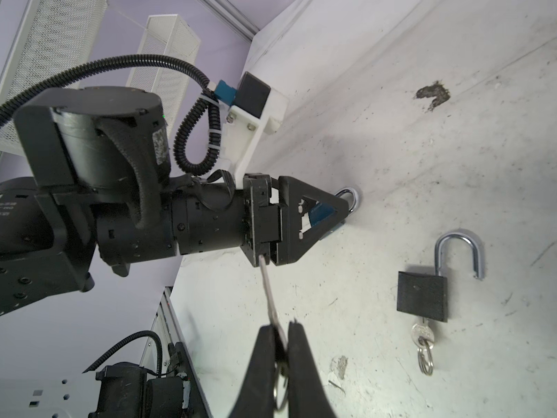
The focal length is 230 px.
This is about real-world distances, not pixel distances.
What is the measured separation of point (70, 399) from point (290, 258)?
1.104 ft

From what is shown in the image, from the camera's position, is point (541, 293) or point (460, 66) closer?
point (541, 293)

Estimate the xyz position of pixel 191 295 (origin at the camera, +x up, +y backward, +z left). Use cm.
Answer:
(-17.6, -51.6, 19.0)

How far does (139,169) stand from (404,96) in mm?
244

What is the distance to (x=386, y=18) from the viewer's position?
276 mm

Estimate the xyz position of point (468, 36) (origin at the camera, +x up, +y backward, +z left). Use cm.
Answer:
(14.0, -19.9, -16.5)

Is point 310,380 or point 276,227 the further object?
point 276,227

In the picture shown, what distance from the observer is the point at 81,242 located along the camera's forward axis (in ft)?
0.538

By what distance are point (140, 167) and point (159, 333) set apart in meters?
0.603

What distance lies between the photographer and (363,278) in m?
0.220

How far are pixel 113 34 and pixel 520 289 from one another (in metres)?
0.731

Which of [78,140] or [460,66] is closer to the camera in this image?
[78,140]

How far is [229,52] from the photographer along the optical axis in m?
0.651

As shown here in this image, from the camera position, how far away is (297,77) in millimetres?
402

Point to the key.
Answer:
[269,289]

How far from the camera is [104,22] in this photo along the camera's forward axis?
483 millimetres

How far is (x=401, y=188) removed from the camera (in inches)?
8.34

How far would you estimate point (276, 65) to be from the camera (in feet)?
1.571
